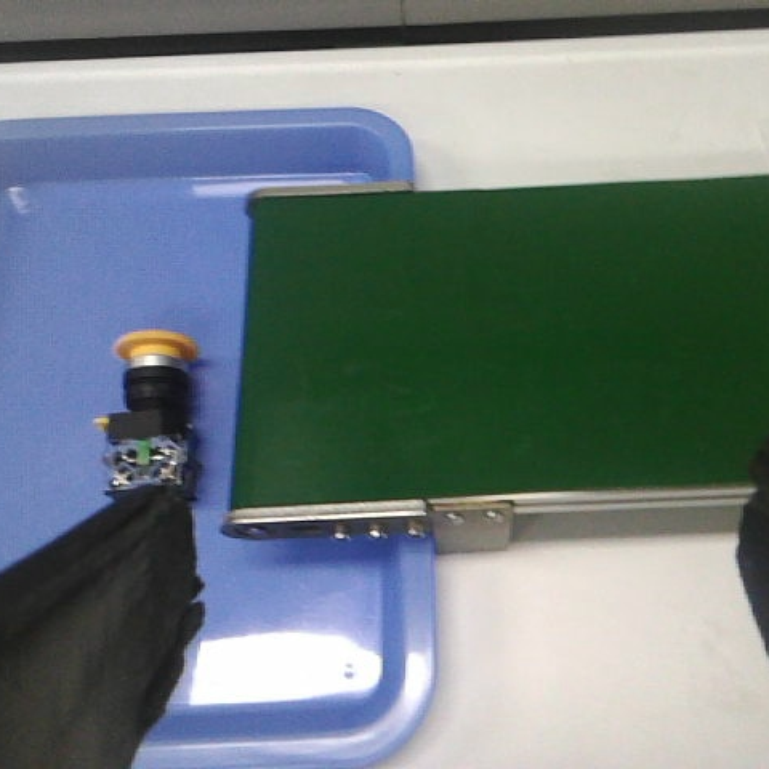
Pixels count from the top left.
Q: Please report the distance between the fingertips and the blue tray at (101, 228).
(a) 0.635 m (b) 0.394 m
A: (b) 0.394 m
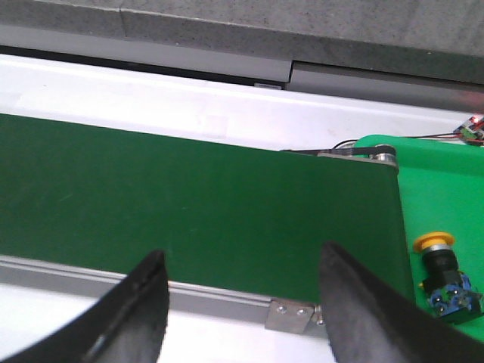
Q: Please report the distance between the fingertips and the metal bracket at (290, 317).
(a) 0.201 m (b) 0.395 m
A: (a) 0.201 m
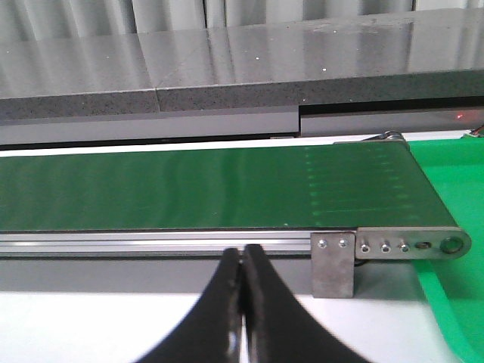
Q: Please report the distance between the fingertips and the green tray at (452, 162).
(a) 0.434 m (b) 0.242 m
A: (a) 0.434 m
